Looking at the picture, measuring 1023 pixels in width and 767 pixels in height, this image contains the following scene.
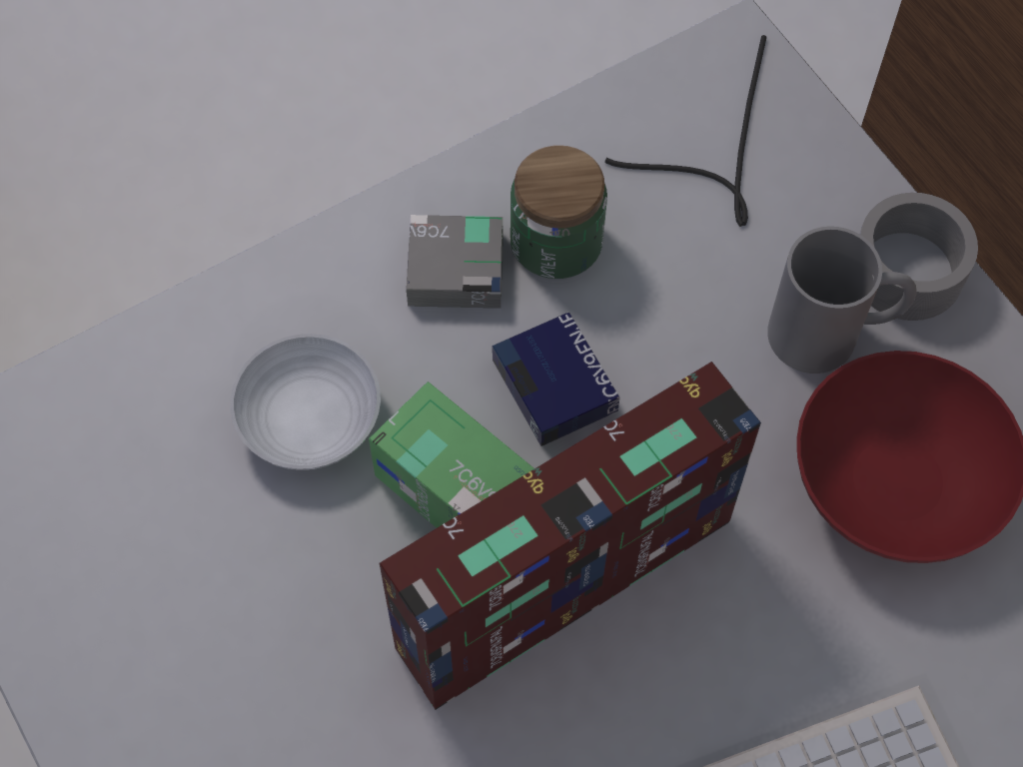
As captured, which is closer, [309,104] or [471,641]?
[471,641]

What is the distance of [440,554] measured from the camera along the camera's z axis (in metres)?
1.13

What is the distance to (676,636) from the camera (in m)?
1.30

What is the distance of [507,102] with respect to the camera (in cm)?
252.0

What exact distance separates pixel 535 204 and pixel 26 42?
146.7 cm

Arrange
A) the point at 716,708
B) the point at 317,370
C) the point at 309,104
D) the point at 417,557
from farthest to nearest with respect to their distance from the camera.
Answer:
1. the point at 309,104
2. the point at 317,370
3. the point at 716,708
4. the point at 417,557

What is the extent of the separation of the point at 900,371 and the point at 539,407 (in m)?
0.29

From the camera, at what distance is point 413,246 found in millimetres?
1422

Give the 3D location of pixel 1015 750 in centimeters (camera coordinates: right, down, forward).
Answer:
(37.5, 27.3, 126.1)

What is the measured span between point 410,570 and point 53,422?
1.335ft

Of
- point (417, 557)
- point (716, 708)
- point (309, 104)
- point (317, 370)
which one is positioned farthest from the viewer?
point (309, 104)

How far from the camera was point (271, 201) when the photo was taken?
244.0 centimetres

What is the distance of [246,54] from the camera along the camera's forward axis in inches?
100.69

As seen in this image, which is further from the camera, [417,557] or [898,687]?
[898,687]

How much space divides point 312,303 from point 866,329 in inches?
18.35

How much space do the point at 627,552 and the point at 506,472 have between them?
0.11 metres

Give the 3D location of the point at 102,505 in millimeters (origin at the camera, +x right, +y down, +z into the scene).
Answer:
(-325, 97, 1347)

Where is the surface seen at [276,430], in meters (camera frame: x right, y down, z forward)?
(-0.190, 0.038, 1.372)

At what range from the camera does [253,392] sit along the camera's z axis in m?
1.38

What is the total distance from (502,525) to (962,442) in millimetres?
431

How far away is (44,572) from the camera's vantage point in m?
1.32

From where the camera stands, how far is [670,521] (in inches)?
48.87

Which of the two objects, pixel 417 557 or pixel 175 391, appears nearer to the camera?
pixel 417 557
